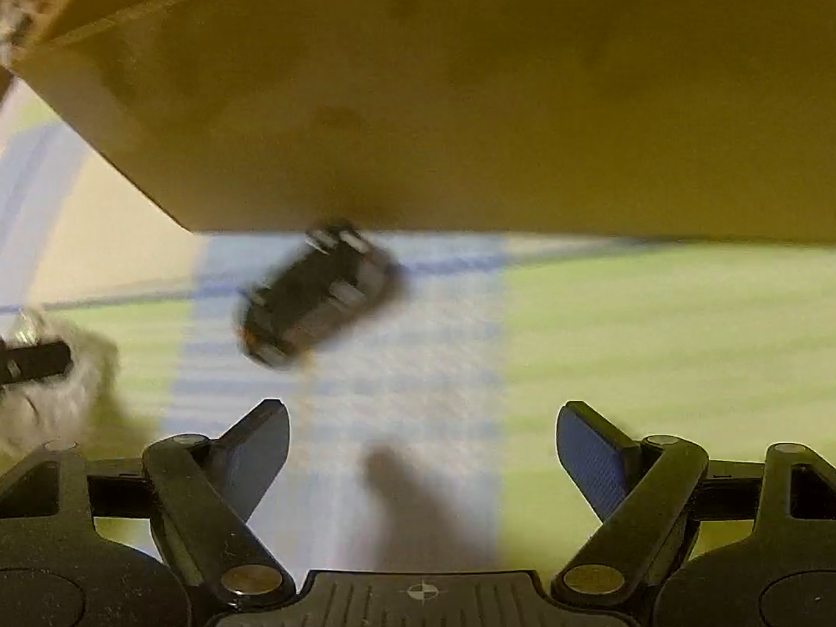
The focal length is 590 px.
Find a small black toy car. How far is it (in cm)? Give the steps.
Pixel: (338, 279)
Opposite edges: (239, 334), (377, 246)
Size in the image = sqrt((377 - 239)**2 + (334 - 246)**2) = 164 px
Actual size ~ 6.2 cm
Distance from the camera = focal length * actual size / size in the image = 590 * 6.2 / 164 = 22.3 cm
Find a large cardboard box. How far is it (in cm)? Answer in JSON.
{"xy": [820, 65], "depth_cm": 11.1}
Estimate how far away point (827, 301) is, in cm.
16.7
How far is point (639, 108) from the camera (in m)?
0.142
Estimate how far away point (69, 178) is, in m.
0.347
